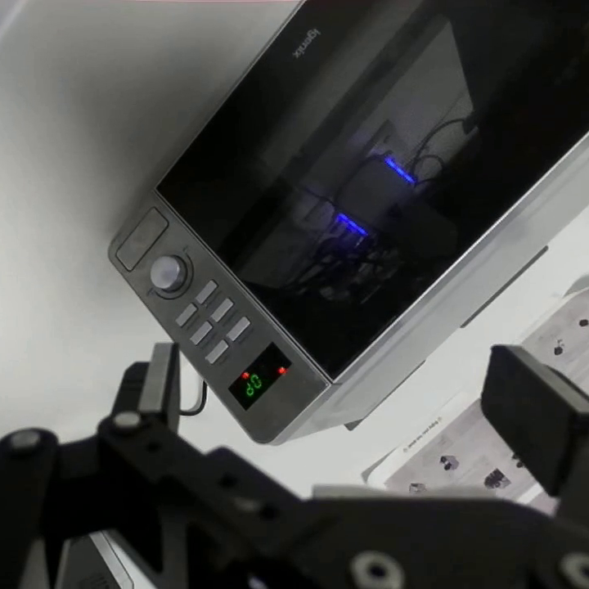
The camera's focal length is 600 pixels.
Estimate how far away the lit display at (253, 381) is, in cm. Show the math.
True span ≈ 5.1 cm
Edges: (235, 399), (283, 353)
Span in pixels = sqrt((283 - 235)^2 + (399 - 353)^2) = 66 px
Distance = focal length * true span / span in pixels = 600 * 5.1 / 66 = 46.4 cm
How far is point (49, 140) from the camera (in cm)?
43.4
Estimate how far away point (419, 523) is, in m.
0.09
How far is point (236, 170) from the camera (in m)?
0.48
